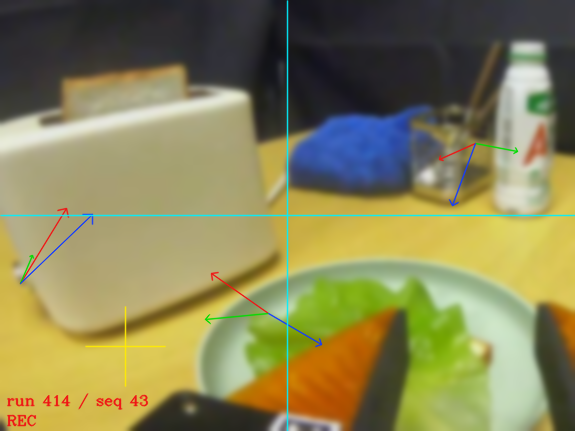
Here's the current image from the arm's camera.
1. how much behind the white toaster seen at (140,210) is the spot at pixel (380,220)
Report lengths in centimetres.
16.2 centimeters.
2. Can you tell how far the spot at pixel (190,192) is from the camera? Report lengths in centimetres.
32.8 centimeters.
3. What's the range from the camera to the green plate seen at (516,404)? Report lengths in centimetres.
19.1 centimeters.
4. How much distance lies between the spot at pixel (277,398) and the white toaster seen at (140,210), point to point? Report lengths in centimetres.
23.5 centimeters.
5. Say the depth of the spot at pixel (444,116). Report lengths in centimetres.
51.7 centimeters.
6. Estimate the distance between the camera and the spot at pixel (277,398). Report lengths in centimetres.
10.3 centimeters.
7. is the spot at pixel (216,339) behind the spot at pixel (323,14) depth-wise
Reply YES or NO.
NO.
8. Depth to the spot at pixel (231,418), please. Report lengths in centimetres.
8.6 centimeters.
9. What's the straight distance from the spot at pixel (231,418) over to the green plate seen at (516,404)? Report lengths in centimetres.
17.6 centimeters.
